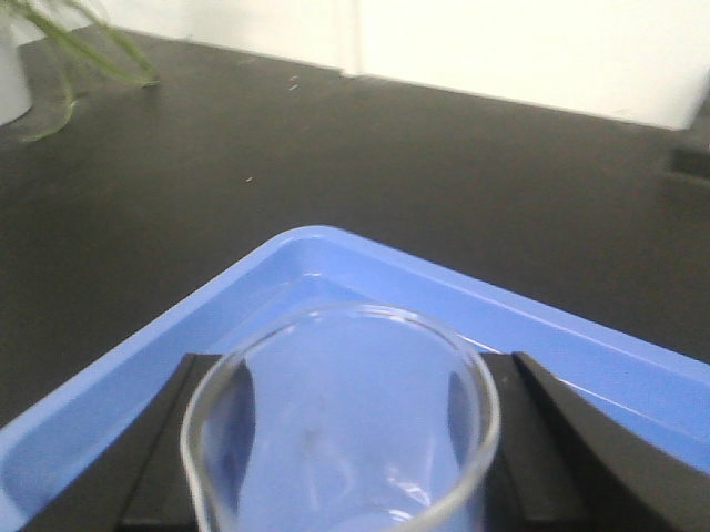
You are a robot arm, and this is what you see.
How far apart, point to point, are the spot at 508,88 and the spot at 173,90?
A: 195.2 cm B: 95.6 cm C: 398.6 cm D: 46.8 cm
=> D
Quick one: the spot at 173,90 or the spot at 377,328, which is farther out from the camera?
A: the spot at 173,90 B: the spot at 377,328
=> A
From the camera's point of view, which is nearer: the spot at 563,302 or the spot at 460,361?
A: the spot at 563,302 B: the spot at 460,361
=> B
